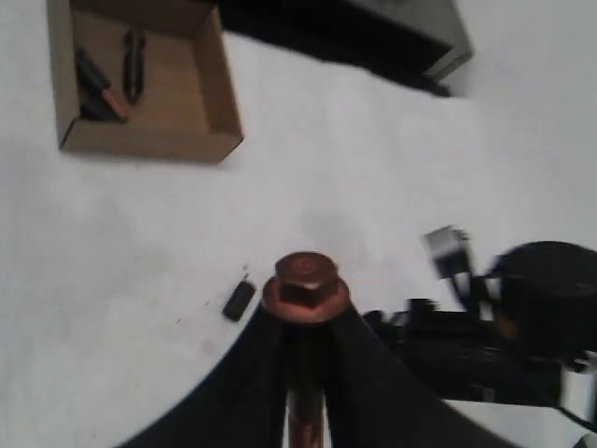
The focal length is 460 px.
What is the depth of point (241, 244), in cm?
45.5
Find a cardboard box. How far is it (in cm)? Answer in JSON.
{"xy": [185, 116], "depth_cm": 46.9}
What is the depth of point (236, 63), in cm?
54.7
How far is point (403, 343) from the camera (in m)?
0.32
